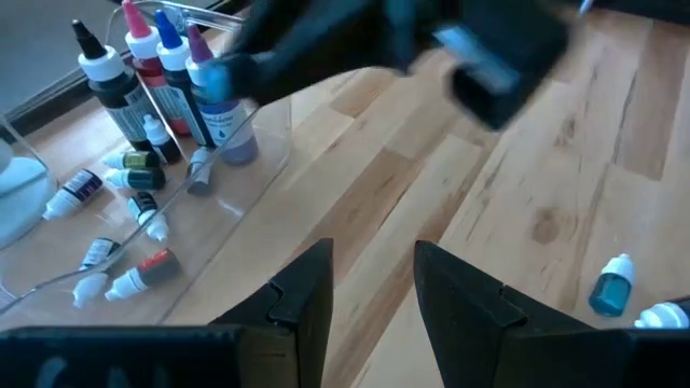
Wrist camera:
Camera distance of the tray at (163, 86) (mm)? 294 mm
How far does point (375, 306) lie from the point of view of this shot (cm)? 24.5 cm
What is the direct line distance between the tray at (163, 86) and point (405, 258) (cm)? 24.6 cm
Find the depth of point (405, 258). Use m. 0.267 m
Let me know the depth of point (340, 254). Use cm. 27.0 cm
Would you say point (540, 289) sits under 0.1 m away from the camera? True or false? False
